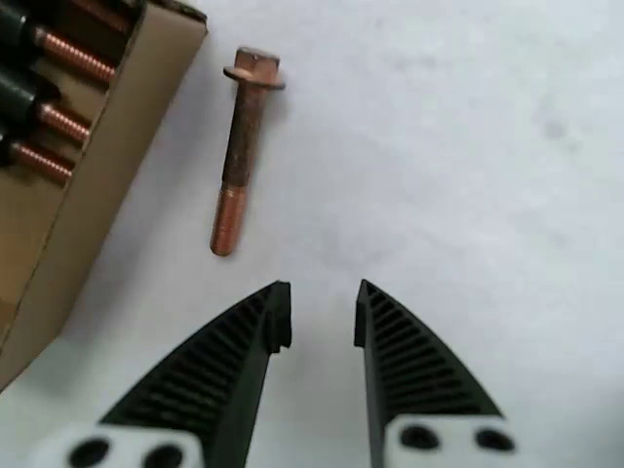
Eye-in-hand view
How far from the camera would you say the copper bolt at x=242, y=147 is?
[A] 16.6 centimetres [B] 9.1 centimetres
Answer: A
Is the camera closer to the spot at x=50, y=406 than to the spot at x=390, y=324?
[A] Yes [B] No
Answer: B
Kindly provide the distance between the spot at x=390, y=324 and the spot at x=439, y=413.
[A] 3.1 centimetres [B] 1.5 centimetres
Answer: A
